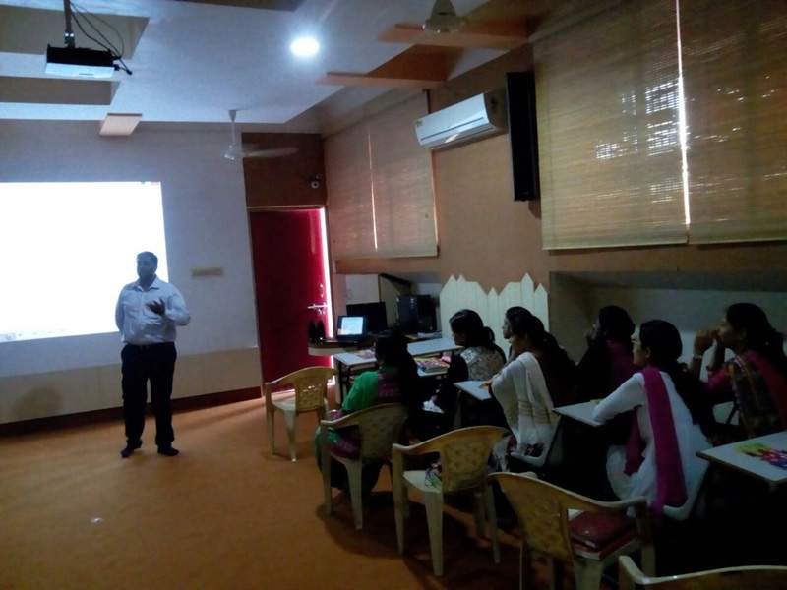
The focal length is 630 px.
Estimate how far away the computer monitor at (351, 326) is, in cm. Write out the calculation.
Opposite edges: (337, 325), (365, 325)
Real span ≈ 25.3 cm
Span in the image = 365 − 337 = 28 px
Depth = focal length × real span / span in the image = 630 × 25.3 / 28 = 569.2 cm
